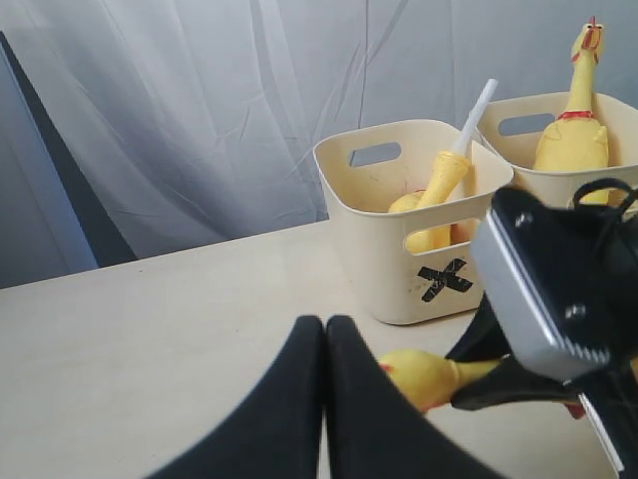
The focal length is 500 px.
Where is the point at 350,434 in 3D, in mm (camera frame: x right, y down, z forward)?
(4, 27, 72)

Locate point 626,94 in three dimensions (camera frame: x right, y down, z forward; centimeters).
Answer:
(55.5, -26.2, 91.0)

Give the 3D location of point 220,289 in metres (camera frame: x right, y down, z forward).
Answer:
(-0.128, 0.065, 0.659)

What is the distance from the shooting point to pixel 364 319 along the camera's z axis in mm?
566

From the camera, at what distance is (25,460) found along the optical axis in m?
0.47

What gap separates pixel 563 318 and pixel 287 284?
476 mm

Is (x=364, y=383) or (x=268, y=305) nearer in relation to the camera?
(x=364, y=383)

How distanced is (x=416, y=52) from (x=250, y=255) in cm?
42.8

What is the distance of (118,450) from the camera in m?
0.47

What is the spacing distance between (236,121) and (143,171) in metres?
0.22

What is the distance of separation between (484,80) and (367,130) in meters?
0.32

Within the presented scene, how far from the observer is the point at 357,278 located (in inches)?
21.74

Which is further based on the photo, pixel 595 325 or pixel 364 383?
pixel 595 325

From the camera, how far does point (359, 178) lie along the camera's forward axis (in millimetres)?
695

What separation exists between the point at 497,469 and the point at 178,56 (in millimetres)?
716

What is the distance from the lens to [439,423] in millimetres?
440

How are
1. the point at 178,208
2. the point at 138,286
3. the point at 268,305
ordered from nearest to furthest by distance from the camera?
the point at 268,305 → the point at 138,286 → the point at 178,208

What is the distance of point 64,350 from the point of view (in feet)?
1.99

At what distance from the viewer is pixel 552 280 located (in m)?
0.20

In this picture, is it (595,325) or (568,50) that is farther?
(568,50)

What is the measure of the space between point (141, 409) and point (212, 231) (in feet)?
1.81

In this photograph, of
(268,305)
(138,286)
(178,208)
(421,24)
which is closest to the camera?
(268,305)

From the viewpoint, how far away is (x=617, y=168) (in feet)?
1.60
